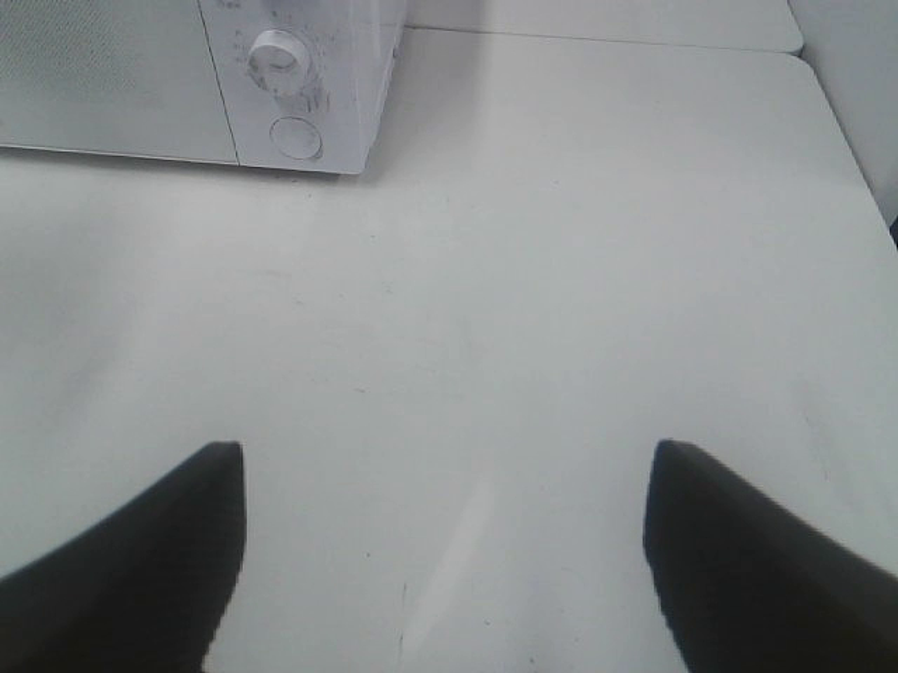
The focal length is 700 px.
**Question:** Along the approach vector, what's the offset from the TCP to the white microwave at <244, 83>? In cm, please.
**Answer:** 39.1 cm

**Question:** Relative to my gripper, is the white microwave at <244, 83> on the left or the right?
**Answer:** left

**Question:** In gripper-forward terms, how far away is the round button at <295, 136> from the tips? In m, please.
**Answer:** 0.409 m

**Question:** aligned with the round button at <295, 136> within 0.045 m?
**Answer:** no

